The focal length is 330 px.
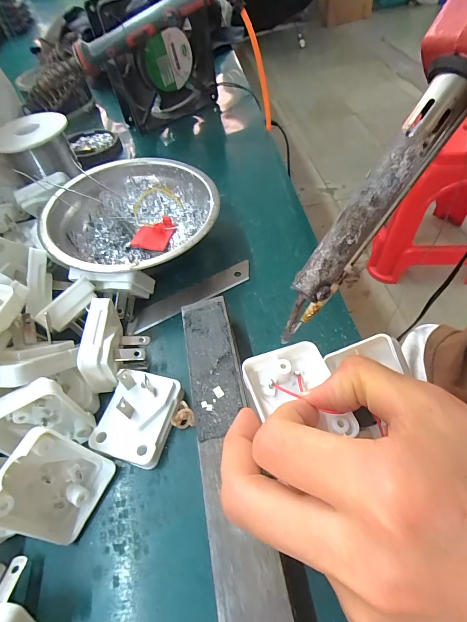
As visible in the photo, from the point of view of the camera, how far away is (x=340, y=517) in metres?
0.09

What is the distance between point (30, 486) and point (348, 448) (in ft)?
0.46

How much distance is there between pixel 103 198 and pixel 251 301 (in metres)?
0.16

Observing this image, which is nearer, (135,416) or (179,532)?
(179,532)

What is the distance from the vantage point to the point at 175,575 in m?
0.14

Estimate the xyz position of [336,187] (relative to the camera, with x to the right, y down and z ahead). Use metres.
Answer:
(0.462, -0.557, 1.478)

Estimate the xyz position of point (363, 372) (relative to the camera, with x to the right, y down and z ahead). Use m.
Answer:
(0.051, 0.024, 0.128)

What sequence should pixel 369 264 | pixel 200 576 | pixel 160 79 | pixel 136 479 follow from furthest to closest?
pixel 369 264, pixel 160 79, pixel 136 479, pixel 200 576

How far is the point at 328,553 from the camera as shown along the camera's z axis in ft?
0.30

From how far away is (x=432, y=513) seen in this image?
8.1cm

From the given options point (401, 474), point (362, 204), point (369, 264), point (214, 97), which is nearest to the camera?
point (401, 474)

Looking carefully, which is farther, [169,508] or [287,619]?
[169,508]

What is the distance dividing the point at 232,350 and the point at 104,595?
123 millimetres

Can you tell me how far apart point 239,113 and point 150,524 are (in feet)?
1.52

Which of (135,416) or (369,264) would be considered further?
(369,264)

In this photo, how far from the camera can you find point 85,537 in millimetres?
157

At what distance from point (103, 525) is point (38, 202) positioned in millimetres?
259

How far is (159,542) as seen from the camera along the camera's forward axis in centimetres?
15.2

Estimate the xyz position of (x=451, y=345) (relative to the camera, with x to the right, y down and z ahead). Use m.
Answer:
(0.225, 0.036, 0.340)

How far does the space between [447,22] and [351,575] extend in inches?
6.40

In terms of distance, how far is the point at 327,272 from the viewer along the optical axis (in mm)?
122

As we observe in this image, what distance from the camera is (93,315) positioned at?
0.19 m

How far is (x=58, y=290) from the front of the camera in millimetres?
234
